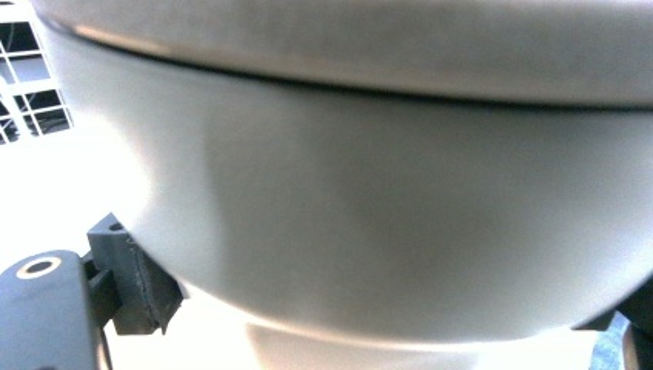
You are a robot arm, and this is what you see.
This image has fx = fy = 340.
Question: Compared to the spot at pixel 57,202, how much farther from the lens is the spot at pixel 54,144 in centimeters? Leave out the unit.
Answer: 9.4

Question: Please estimate how far the spot at pixel 3,171 lies from the spot at pixel 57,202. Give it in centimeters. Leave out the unit.
Answer: 10.1

Question: Judge whether the spot at pixel 63,168 lies more than 20 cm away from the camera. Yes or no?
Answer: Yes

